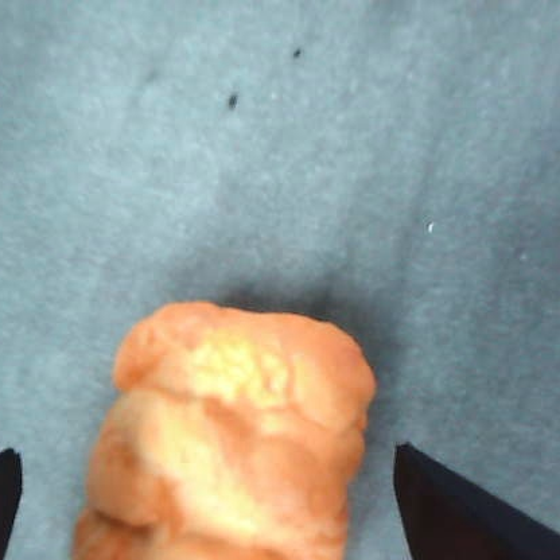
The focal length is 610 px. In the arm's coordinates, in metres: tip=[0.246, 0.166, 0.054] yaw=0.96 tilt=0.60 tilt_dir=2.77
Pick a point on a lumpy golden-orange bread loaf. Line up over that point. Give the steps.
Lumpy golden-orange bread loaf: at (225, 477)
Where the gripper would land: (212, 466)
Offset right in the image ~ 0.004 m
Offset up in the image ~ -0.001 m
Image right, in the arm's axes = (cos(yaw), sin(yaw)) = (cos(0.96), sin(0.96)) = (0.574, 0.819)
Image up, in the arm's axes = (-sin(yaw), cos(yaw)) = (-0.819, 0.574)
Move = offset right * image right + offset up * image up = 0.004 * (0.574, 0.819) + (-0.001) * (-0.819, 0.574) = (0.003, 0.003) m
New position = tip + move = (0.246, 0.166) + (0.003, 0.003) = (0.249, 0.169) m
Length of the move = sqrt(0.003**2 + 0.003**2) = 0.004 m
Already lined up (within 0.02 m)? 0.004 < 0.02, so yes
